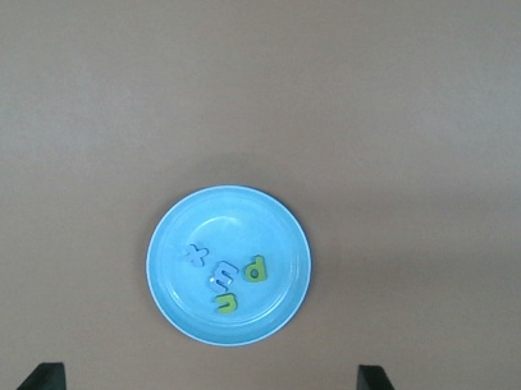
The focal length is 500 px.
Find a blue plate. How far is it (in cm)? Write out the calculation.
Position in the image: (228, 252)
Edge pixels: (171, 208), (286, 323)
Span in the image = sqrt((286 - 171)**2 + (323 - 208)**2) = 163 px
True span ~ 20.0 cm
Distance = focal length * true span / span in the image = 500 * 20.0 / 163 = 61.3 cm
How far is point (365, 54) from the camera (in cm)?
61.0
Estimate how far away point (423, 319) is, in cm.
64.4
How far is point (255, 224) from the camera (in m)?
0.621
